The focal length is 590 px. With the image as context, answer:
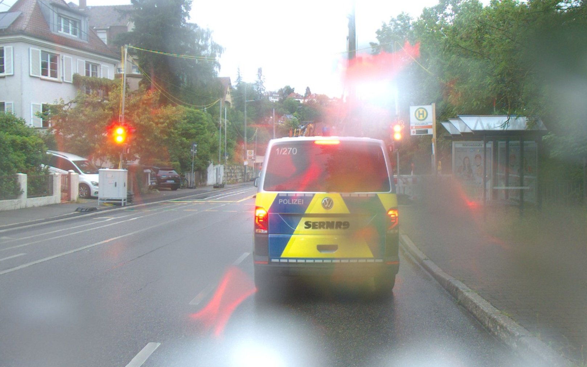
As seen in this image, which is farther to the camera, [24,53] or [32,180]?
[24,53]

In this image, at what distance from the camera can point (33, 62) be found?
113 feet

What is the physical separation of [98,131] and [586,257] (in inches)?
1031

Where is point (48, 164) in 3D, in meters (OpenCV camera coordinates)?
(-9.16, -0.67, 22.30)

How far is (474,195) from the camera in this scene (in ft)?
62.0

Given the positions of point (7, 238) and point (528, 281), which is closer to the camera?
point (528, 281)

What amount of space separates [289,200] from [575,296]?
3.40 meters

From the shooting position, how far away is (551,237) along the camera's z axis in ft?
37.6

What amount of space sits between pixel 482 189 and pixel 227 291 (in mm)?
13474

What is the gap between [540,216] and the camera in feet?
42.5

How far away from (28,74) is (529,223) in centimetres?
3060

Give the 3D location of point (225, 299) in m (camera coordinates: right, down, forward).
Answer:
(-0.79, 1.29, 6.89)

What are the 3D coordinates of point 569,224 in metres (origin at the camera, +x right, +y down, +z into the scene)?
(5.78, 0.81, 12.11)

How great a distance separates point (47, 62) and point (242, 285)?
3531 centimetres

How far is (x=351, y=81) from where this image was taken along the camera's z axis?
190ft

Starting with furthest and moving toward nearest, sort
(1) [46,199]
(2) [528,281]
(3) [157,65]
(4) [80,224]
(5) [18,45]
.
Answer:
(3) [157,65]
(5) [18,45]
(1) [46,199]
(4) [80,224]
(2) [528,281]

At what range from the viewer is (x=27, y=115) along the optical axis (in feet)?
112

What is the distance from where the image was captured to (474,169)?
61.9 ft

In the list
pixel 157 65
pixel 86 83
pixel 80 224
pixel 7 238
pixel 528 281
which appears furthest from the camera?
pixel 157 65

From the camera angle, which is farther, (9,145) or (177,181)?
(177,181)

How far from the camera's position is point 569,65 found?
44.2 ft

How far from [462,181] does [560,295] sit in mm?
12637

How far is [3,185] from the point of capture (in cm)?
1892
